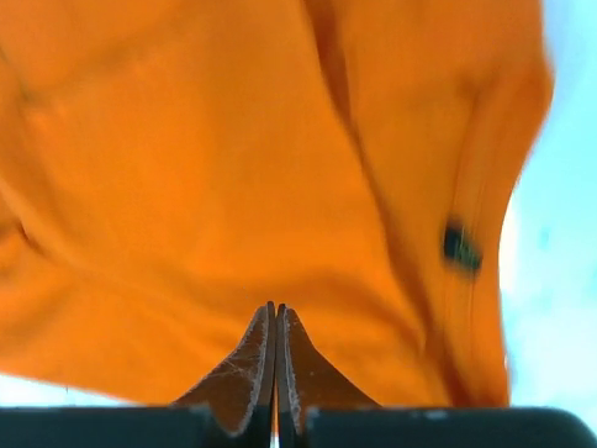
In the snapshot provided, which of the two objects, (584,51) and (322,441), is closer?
(322,441)

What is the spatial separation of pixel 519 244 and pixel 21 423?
0.194 meters

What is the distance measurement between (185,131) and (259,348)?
0.128 m

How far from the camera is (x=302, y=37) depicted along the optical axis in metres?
0.187

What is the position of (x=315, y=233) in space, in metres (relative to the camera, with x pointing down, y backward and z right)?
(0.004, -0.205, 0.007)

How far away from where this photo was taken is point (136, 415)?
0.033m

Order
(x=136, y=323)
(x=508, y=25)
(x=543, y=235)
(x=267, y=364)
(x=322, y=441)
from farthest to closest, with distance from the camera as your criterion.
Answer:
(x=136, y=323), (x=543, y=235), (x=508, y=25), (x=267, y=364), (x=322, y=441)

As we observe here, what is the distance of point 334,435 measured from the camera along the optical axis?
32 mm

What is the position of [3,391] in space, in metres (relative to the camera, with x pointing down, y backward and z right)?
(0.110, -0.301, -0.193)

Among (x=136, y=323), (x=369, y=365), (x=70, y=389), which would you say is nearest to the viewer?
(x=369, y=365)

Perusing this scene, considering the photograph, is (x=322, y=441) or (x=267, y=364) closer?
(x=322, y=441)

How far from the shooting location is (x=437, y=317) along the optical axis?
0.655ft

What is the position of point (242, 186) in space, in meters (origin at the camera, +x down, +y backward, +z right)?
(-0.016, -0.207, -0.024)

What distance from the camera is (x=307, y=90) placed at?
19.0cm

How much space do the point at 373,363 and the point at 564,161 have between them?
111mm

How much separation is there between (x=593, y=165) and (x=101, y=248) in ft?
0.703

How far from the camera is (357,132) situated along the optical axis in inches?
7.45

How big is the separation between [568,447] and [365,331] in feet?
0.594

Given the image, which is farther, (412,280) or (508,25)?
(412,280)

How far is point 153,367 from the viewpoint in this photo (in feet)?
0.827

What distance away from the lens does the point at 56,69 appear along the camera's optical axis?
0.724ft

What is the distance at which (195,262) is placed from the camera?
220 millimetres

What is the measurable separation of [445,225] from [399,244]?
20mm
